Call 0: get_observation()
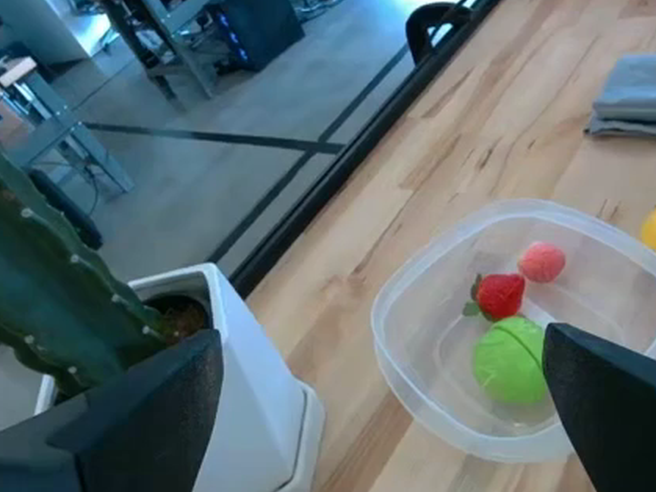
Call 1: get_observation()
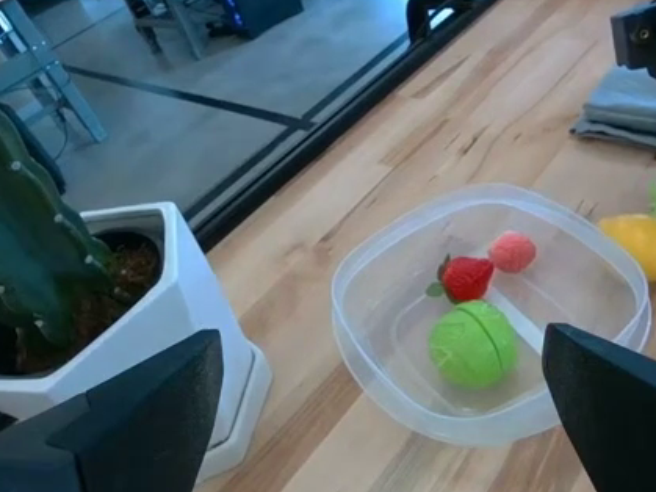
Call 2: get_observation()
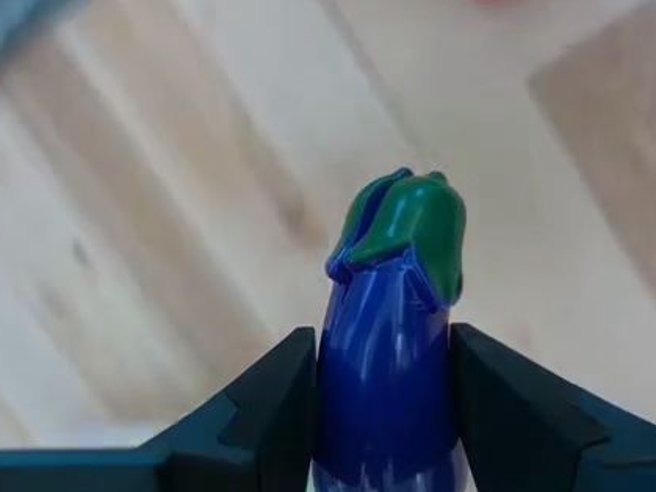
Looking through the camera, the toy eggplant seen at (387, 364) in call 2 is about 0.09 meters away.
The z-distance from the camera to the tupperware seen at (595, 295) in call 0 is 0.35 meters.
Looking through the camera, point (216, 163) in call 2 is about 0.20 meters away.
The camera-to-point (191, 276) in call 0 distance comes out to 0.33 meters.
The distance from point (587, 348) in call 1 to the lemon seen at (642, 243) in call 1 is 0.28 meters.
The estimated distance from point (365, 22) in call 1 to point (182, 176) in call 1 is 1.66 meters.
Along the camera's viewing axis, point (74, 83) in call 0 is 5.29 meters out.
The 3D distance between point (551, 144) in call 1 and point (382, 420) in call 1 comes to 0.30 meters.
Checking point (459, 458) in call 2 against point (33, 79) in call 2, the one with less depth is point (459, 458) in call 2.
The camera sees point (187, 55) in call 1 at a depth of 3.82 meters.
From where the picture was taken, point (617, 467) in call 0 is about 0.08 meters away.
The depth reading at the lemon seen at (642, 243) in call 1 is 0.32 meters.
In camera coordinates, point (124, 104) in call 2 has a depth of 0.20 meters.
